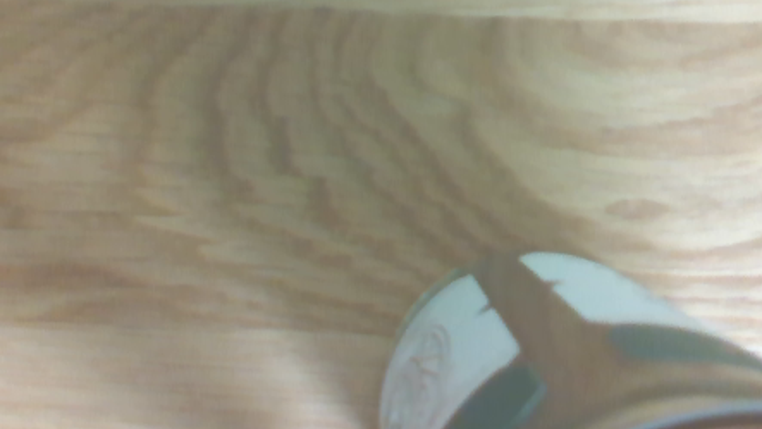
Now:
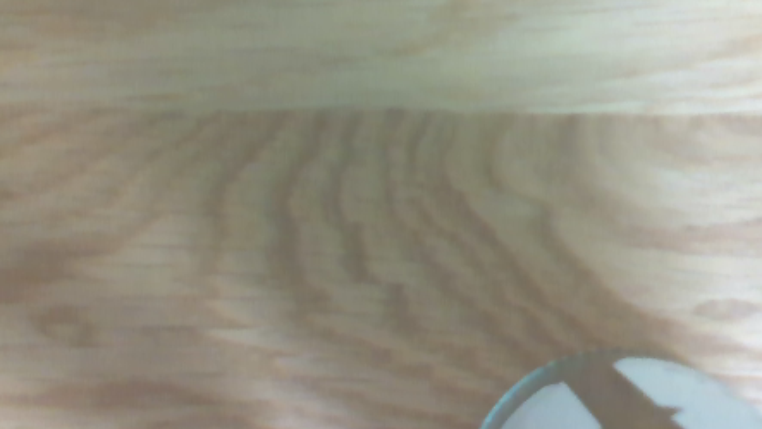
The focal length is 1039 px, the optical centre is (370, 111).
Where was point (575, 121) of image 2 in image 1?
[497, 24]
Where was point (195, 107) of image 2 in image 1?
[127, 1]
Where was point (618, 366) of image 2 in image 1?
[524, 257]
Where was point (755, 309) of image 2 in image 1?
[667, 210]
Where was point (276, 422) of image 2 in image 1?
[199, 307]
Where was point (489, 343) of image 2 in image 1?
[407, 236]
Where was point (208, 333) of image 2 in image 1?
[136, 219]
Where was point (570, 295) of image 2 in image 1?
[487, 192]
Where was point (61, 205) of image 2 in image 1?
out of view
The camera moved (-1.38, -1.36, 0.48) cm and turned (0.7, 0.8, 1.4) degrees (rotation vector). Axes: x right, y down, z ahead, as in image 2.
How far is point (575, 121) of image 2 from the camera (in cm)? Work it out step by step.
Match in image 1: (497, 24)
Lens distortion: small
Without the rotation = (497, 24) rotated by (-0.7, -0.8, -1.4) degrees = (480, 34)
Shift in x = 480 - 575 = -95 px
Pixels from centre = 480 - 370 = 110 px
Depth = (focal length * move right - pixels from centre * move ahead) / shift = (1039 * (-1.38) - 110 * 0.48) / (-95) = (-1433.82 - 52.8) / (-95) = -1486.62 / (-95) = 15.6 cm
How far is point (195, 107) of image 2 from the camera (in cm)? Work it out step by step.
Match in image 1: (127, 1)
Lens distortion: small
Without the rotation = (127, 1) rotated by (-0.7, -0.8, -1.4) degrees = (109, 20)
Shift in y = 20 - 107 = -87 px
Pixels from centre = 20 - 111 = -91 px
Depth = (focal length * move down - pixels from centre * move ahead) / shift = (1039 * (-1.36) - (-91) * 0.48) / (-87) = (-1413.04 - (-43.68)) / (-87) = -1369.36 / (-87) = 15.7 cm
